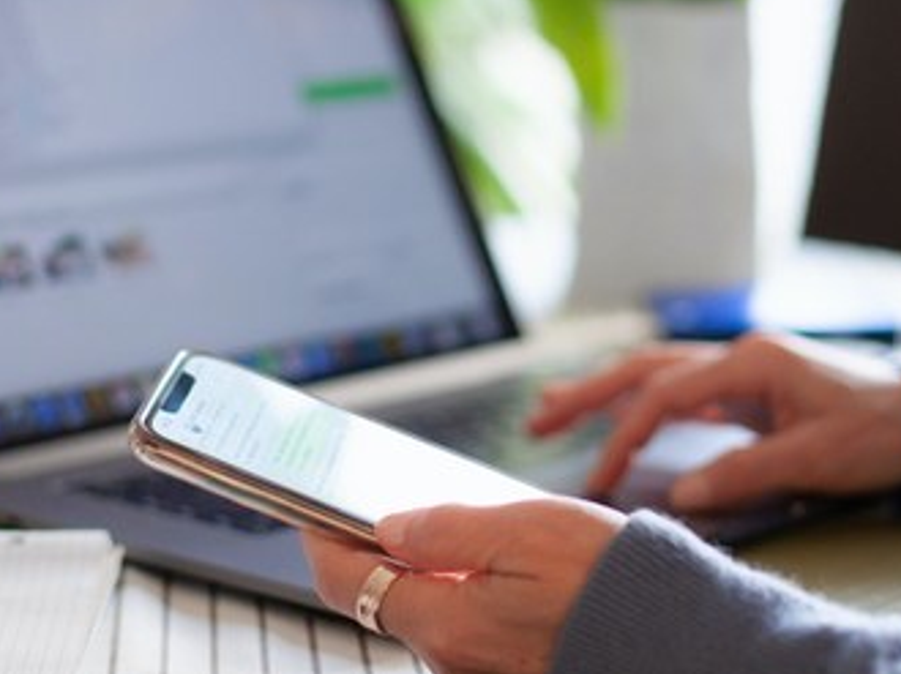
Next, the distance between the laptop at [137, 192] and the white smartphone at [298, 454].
about 1.0 feet
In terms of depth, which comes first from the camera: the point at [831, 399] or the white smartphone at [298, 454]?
the white smartphone at [298, 454]
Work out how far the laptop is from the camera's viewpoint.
about 4.3 feet
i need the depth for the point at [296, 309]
about 4.4 feet
